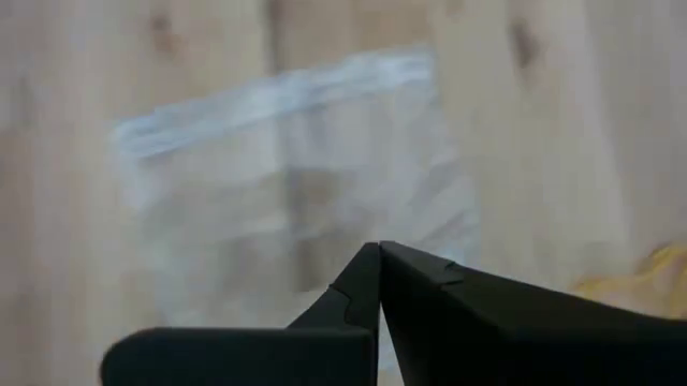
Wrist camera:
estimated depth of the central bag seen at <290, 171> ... 17.2 centimeters
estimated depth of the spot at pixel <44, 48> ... 16.6 centimeters
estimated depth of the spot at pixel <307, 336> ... 3.3 centimeters
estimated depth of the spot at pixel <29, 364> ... 15.6 centimeters
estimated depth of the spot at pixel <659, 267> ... 18.3 centimeters
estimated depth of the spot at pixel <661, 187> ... 18.7 centimeters
